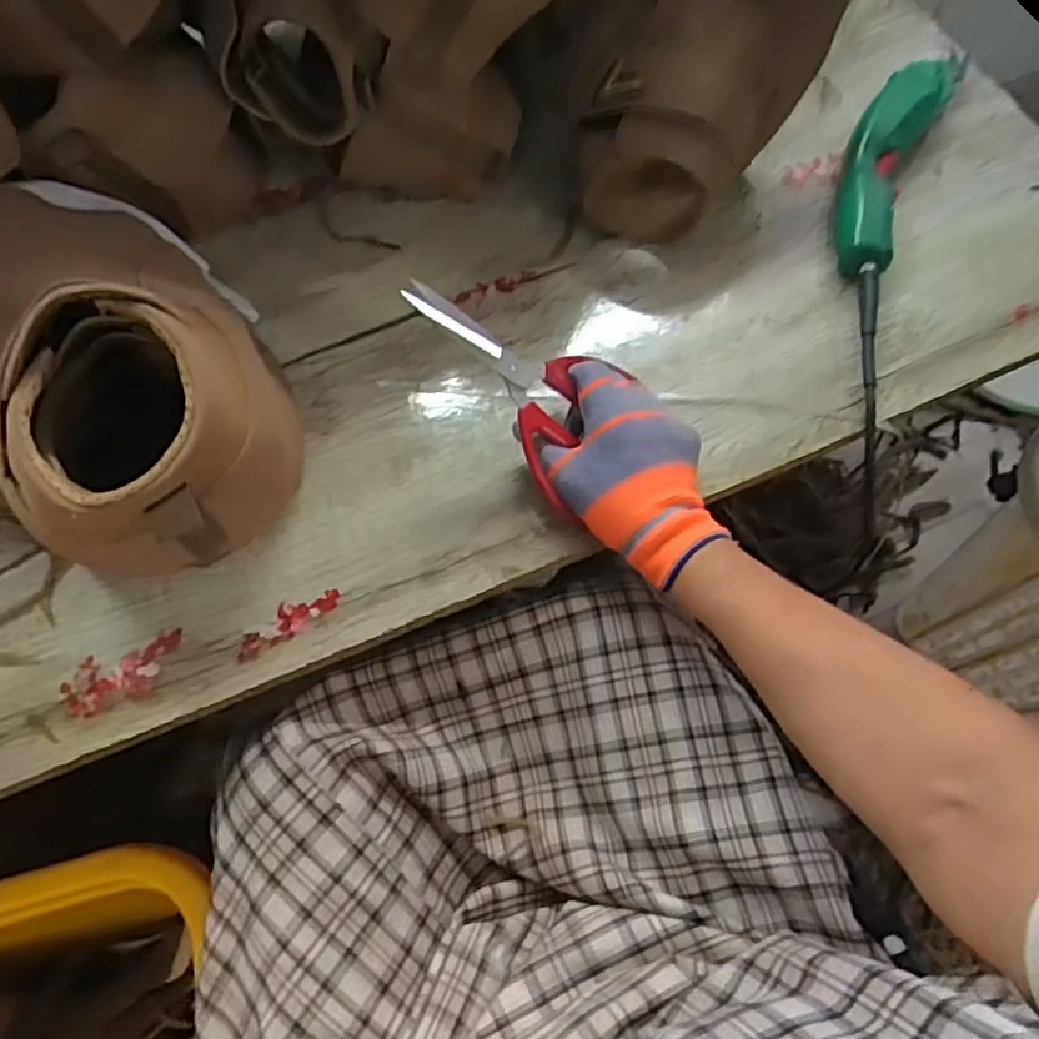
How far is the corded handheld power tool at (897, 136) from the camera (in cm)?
60.2
